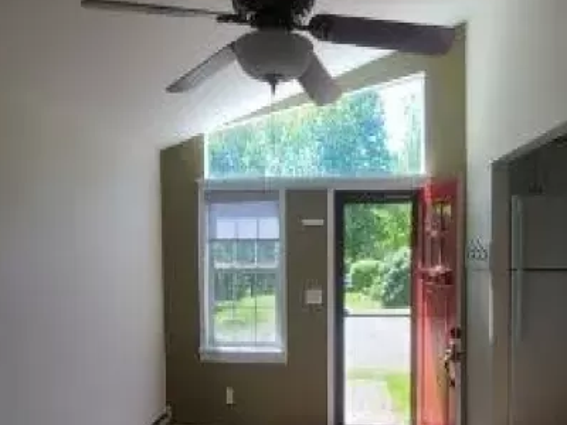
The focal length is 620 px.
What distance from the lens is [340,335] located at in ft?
16.9

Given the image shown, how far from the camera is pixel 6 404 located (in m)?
2.98

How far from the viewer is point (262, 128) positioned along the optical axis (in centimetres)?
537

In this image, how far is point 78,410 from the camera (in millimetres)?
3727

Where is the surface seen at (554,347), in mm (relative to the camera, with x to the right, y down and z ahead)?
(1886, 942, 4263)

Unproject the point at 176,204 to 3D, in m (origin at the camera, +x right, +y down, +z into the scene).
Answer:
(-0.91, -0.06, 5.36)

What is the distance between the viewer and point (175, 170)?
538 centimetres

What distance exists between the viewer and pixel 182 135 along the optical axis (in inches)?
204

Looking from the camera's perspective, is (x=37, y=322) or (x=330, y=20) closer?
(x=330, y=20)

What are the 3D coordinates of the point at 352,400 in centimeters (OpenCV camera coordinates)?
(60, 164, 533)

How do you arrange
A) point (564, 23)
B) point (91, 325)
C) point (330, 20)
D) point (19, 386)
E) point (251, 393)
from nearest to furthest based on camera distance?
point (330, 20), point (564, 23), point (19, 386), point (91, 325), point (251, 393)

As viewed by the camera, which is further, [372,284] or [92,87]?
[372,284]

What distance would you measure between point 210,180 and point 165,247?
2.30 ft

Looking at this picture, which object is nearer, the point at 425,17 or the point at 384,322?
the point at 425,17

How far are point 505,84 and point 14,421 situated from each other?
3.17 meters

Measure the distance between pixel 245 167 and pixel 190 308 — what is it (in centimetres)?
129

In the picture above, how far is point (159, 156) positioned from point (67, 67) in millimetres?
2324

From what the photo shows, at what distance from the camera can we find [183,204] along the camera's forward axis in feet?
17.6

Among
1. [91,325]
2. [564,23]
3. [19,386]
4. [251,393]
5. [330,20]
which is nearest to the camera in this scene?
[330,20]

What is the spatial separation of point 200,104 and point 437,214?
1.85m

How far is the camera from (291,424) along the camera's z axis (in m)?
5.12

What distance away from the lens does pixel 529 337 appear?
4288mm

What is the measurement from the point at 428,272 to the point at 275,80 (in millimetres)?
2906
